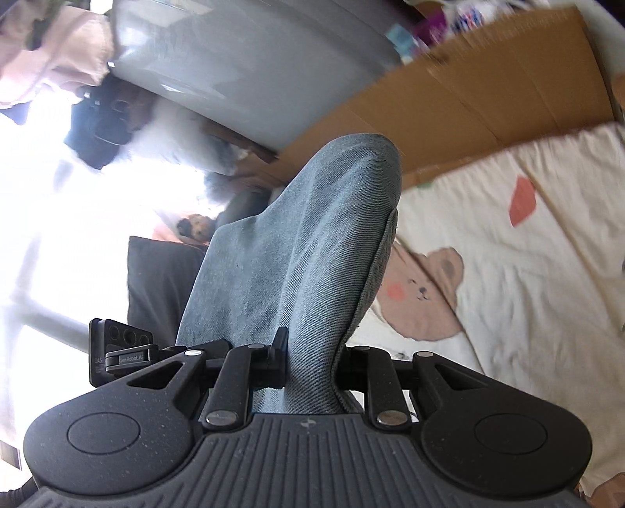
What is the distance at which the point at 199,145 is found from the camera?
0.76 metres

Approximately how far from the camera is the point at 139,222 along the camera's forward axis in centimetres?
93.5

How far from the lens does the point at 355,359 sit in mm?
97

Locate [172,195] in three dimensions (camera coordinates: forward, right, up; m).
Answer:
(0.911, -0.487, 0.238)

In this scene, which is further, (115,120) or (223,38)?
(115,120)

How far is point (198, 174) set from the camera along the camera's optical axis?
2.799ft

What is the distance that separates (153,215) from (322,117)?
2.323ft

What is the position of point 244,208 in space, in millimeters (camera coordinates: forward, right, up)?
(946, -227, 189)

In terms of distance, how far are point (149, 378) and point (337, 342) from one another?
6.3 cm

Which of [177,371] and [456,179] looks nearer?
[177,371]

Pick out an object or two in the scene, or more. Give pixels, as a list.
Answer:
- denim (297, 250)

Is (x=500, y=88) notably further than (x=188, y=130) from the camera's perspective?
No

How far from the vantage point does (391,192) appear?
0.12 m

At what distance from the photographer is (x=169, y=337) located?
862 millimetres

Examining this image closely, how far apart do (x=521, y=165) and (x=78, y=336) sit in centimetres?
134.3

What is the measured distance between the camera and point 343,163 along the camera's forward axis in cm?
13.5

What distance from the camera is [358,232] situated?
0.364 ft

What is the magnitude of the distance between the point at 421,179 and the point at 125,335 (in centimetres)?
60.7
